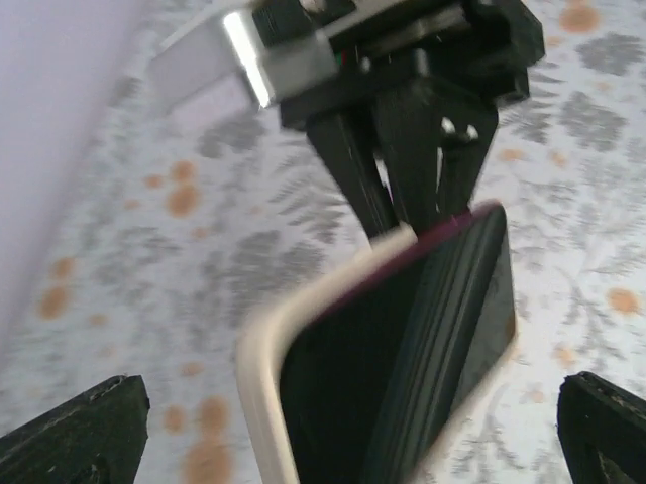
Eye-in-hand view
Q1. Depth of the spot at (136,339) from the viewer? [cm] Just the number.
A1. 45.0

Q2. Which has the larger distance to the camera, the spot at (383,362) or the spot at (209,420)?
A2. spot at (209,420)

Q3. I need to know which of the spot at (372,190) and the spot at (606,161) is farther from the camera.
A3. spot at (606,161)

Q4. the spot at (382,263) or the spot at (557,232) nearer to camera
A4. spot at (382,263)

